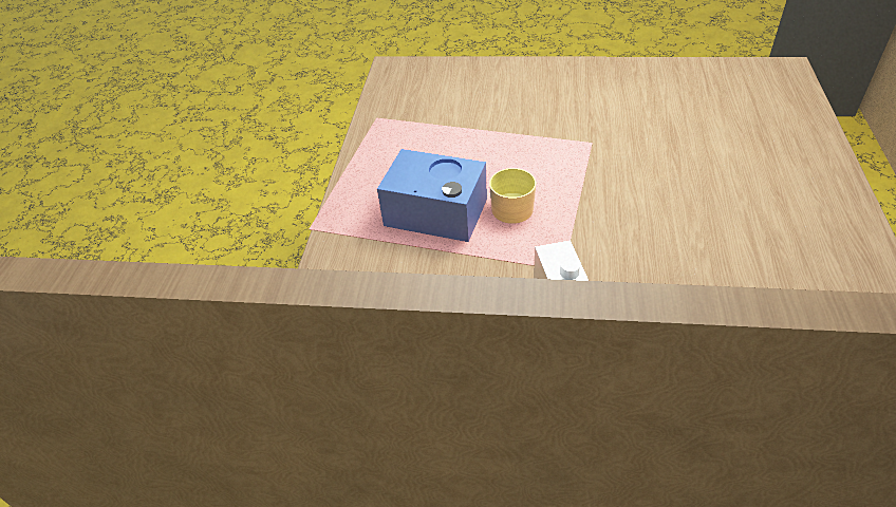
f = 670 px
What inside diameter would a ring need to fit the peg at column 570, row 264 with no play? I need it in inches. 1.0 inches.
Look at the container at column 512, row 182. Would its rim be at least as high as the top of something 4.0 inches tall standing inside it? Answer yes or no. No.
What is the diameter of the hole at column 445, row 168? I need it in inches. 2.0 inches.
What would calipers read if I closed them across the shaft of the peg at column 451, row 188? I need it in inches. 1.2 inches.
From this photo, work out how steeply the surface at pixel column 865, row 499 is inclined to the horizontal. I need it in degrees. 90 degrees.
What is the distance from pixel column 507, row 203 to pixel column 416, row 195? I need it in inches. 5.6 inches.
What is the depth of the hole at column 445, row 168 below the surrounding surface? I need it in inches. 0.3 inches.
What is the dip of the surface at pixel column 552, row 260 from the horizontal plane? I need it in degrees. 0 degrees.
